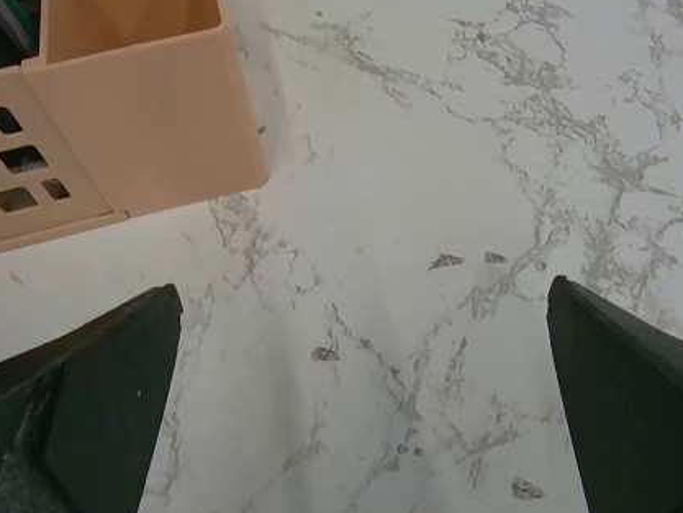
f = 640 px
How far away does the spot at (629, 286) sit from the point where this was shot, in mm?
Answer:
about 252 mm
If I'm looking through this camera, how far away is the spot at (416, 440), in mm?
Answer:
about 229 mm
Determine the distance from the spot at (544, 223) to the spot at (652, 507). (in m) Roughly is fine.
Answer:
about 0.19 m
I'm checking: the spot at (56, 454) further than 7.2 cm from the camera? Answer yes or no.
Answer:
yes
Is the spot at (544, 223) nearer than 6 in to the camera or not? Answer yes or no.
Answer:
no
